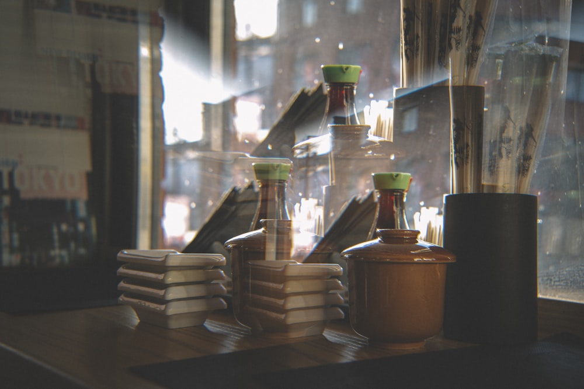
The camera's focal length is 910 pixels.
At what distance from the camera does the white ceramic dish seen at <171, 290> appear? 86.1 cm.
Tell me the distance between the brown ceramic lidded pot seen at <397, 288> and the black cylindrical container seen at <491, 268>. 9.3 cm.
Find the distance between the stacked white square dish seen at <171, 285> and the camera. 86.4 cm.
